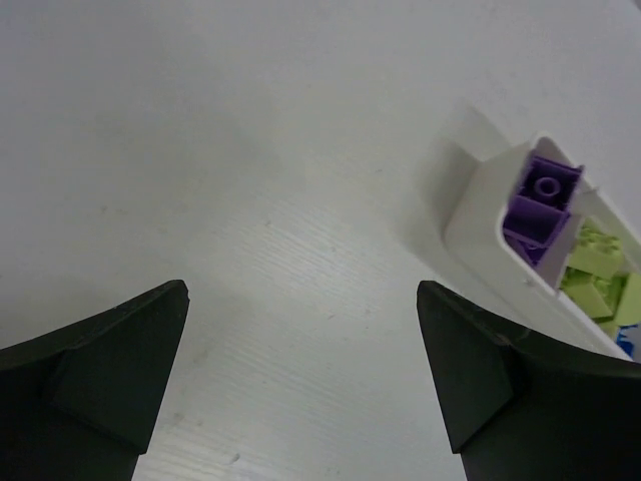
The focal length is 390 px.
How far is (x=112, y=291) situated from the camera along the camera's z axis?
206mm

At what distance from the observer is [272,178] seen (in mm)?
248

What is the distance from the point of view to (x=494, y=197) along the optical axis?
26.9 centimetres

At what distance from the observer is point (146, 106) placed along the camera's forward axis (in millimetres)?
218

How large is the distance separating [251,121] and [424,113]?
5.52 inches

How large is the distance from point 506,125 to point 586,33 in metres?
0.175

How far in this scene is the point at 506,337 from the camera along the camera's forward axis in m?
0.090

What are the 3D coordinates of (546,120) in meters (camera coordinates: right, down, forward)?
(0.214, -0.120, 0.371)

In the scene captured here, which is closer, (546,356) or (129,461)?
(546,356)

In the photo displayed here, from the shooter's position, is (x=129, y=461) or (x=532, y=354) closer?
(x=532, y=354)

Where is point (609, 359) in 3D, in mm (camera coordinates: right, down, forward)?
(56, 22, 76)

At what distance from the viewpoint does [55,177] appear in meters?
0.198

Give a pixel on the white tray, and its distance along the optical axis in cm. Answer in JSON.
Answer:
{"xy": [481, 215], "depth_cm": 27.0}

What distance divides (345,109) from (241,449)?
0.751ft

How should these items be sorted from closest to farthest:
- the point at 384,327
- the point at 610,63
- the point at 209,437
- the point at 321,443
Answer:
the point at 209,437 → the point at 321,443 → the point at 384,327 → the point at 610,63

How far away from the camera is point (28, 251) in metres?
0.191

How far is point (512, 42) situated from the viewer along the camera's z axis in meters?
0.357

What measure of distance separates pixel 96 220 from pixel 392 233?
18.8 cm
